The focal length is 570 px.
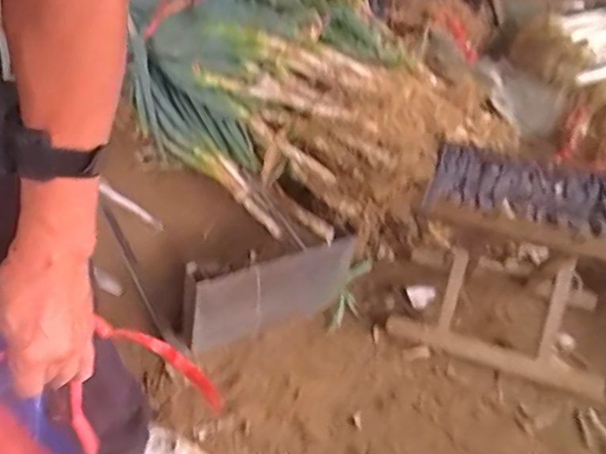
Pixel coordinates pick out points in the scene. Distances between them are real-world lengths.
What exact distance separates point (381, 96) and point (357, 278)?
1.201 ft

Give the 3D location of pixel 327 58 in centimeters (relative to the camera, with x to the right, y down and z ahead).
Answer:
(4.4, -34.5, 122.9)

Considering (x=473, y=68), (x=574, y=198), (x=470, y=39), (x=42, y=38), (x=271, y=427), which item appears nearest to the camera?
(x=42, y=38)

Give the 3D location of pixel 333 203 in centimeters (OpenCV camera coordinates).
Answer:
(5.4, -4.4, 115.0)

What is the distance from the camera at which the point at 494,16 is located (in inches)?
87.70

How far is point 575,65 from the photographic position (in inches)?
66.94

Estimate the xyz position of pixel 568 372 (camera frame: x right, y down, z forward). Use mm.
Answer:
(397, 224, 925)

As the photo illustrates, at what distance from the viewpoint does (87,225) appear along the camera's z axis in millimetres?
428

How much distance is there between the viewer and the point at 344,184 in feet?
3.80

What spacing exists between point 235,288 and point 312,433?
23.0 cm

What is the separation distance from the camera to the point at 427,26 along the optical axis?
174.7 cm

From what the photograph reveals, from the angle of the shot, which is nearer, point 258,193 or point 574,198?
point 574,198

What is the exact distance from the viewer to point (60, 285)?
0.42m

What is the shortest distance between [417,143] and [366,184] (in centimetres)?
14.1

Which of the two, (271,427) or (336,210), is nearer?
(271,427)

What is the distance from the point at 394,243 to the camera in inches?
45.02

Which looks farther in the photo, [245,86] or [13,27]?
[245,86]

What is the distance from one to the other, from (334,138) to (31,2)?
0.90 m

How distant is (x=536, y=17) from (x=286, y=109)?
103.7 centimetres

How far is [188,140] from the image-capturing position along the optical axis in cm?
129.1

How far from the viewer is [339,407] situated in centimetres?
82.9

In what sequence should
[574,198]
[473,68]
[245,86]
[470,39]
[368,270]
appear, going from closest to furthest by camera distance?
[574,198], [368,270], [245,86], [473,68], [470,39]

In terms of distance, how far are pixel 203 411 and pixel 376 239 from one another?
1.678 feet
